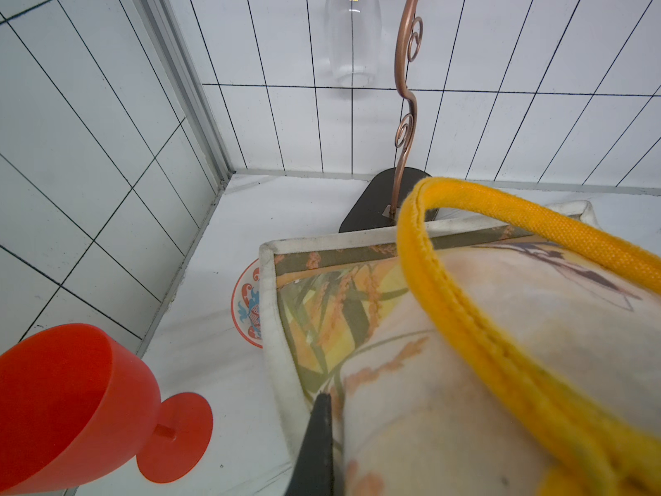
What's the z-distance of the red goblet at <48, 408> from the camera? It's roughly 19.8 cm from the lens.
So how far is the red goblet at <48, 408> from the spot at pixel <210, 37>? It comes to 42.2 cm.
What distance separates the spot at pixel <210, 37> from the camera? 38.9 cm from the camera.
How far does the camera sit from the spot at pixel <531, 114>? Looks like 40.3 cm.
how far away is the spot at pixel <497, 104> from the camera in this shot 40.1 cm from the camera.
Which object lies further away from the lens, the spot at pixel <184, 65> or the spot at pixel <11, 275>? The spot at pixel <184, 65>, it's more distant.
